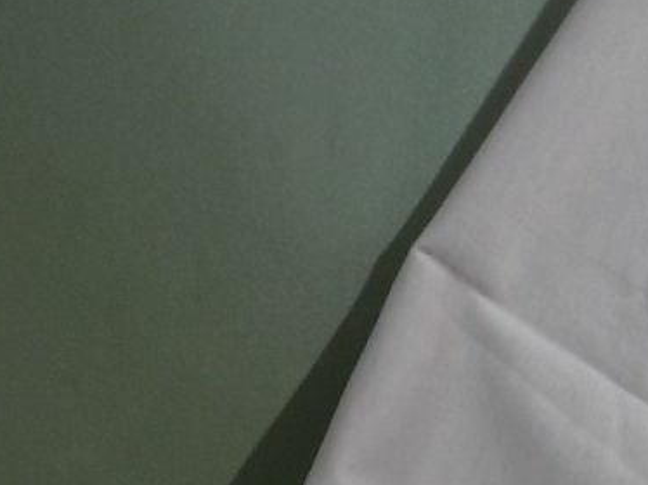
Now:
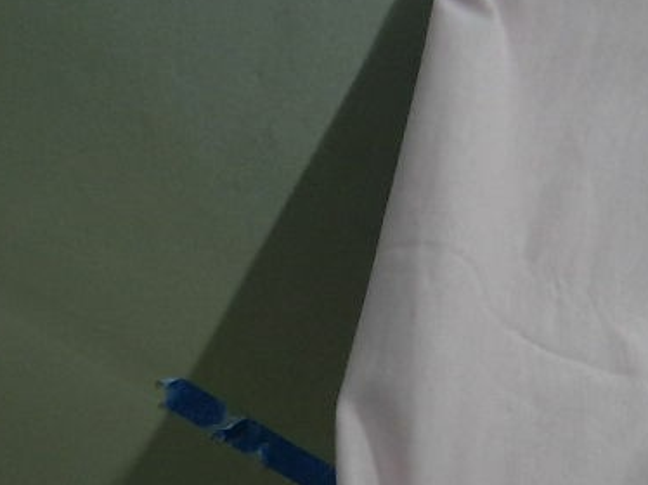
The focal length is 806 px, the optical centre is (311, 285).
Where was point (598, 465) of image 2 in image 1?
out of view
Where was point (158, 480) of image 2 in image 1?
out of view
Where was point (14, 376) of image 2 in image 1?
out of view
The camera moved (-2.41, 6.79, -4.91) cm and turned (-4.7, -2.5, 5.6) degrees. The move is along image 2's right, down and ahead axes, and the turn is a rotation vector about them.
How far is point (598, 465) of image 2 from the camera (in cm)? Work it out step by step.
Match in image 1: out of view, so can't triangulate
Estimated depth ≈ 23.6 cm
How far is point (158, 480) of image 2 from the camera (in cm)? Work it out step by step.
Match in image 1: out of view, so can't triangulate
Estimated depth ≈ 23.6 cm
